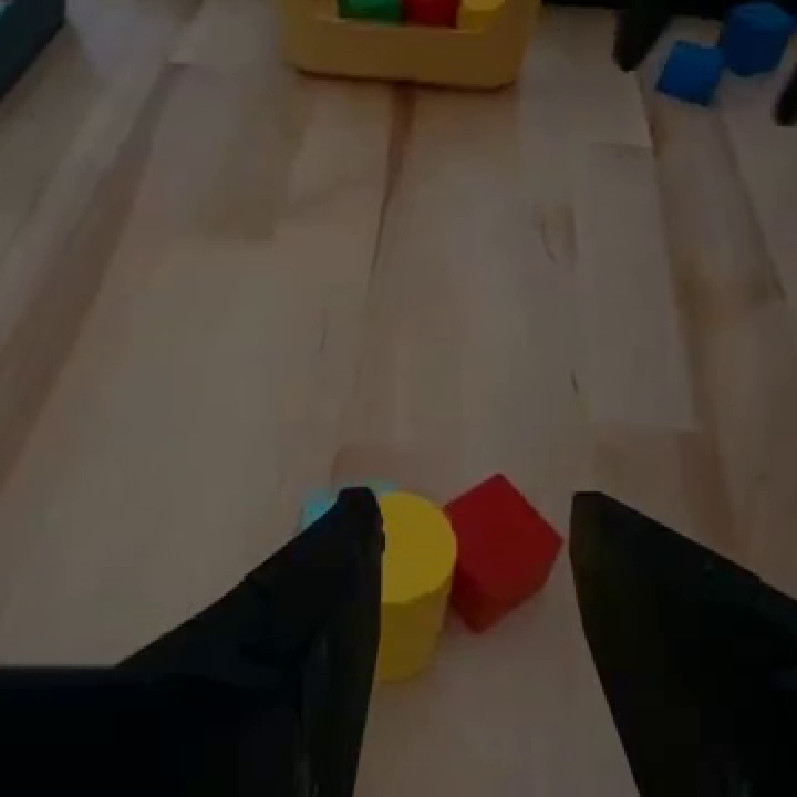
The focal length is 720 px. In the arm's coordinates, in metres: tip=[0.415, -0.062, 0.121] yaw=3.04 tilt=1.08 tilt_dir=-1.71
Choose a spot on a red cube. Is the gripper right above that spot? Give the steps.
Red cube: pixel (499, 545)
Going straight down, the gripper lands at: (436, 757)
Offset right in the picture ≈ 0.016 m
Offset up in the picture ≈ 0.046 m
Picture right, in the arm's axes = (cos(yaw), sin(yaw)) = (cos(3.04), sin(3.04)) = (-0.995, 0.101)
Picture up, in the arm's axes = (-sin(yaw), cos(yaw)) = (-0.101, -0.995)
Move = offset right × picture right + offset up × picture up = 0.016 × (-0.995, 0.101) + 0.046 × (-0.101, -0.995) = (-0.021, -0.044) m
Target = tip + move = (0.415, -0.062) + (-0.021, -0.044) = (0.394, -0.106) m
Length of the move = √((-0.021)² + (-0.044)²) = 0.049 m
Lined up (within 0.02 m)? 0.049 ≥ 0.02, so no
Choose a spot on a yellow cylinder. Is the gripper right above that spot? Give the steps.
Yellow cylinder: pixel (415, 570)
Going straight down, the gripper lands at: (436, 757)
Offset right in the picture ≈ -0.008 m
Offset up in the picture ≈ 0.023 m
Picture right, in the arm's axes = (cos(yaw), sin(yaw)) = (cos(3.04), sin(3.04)) = (-0.995, 0.101)
Picture up, in the arm's axes = (-sin(yaw), cos(yaw)) = (-0.101, -0.995)
Move = offset right × picture right + offset up × picture up = -0.008 × (-0.995, 0.101) + 0.023 × (-0.101, -0.995) = (0.006, -0.024) m
Target = tip + move = (0.415, -0.062) + (0.006, -0.024) = (0.421, -0.086) m
Length of the move = √(0.006² + (-0.024)²) = 0.025 m
Lined up (within 0.02 m)? 0.025 ≥ 0.02, so no
